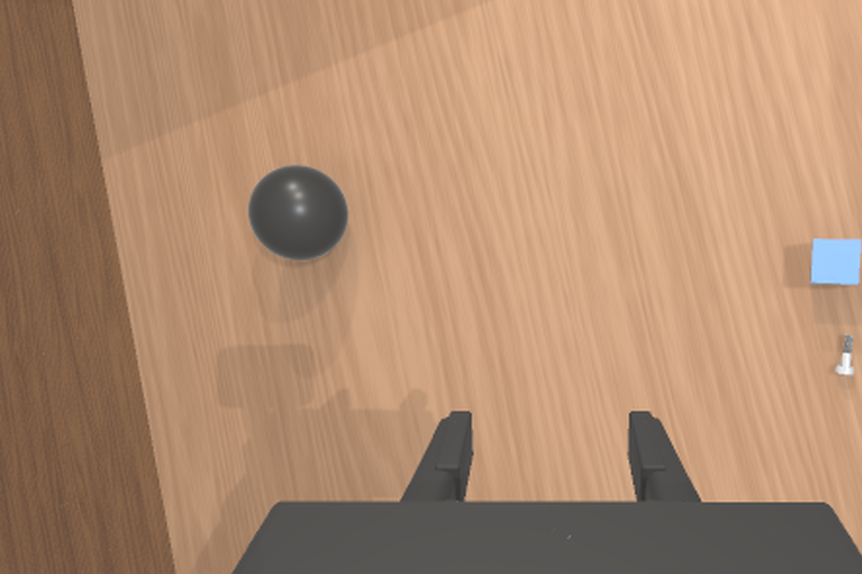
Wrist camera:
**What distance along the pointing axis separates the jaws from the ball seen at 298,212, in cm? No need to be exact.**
Around 31 centimeters.

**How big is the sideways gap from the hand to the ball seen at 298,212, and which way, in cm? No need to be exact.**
17 centimeters to the left.

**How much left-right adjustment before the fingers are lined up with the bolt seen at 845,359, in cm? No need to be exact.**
17 centimeters to the right.

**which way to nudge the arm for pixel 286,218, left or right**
Left.

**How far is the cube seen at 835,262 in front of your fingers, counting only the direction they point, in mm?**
Around 230 millimeters.

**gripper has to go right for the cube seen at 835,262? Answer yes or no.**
Yes.

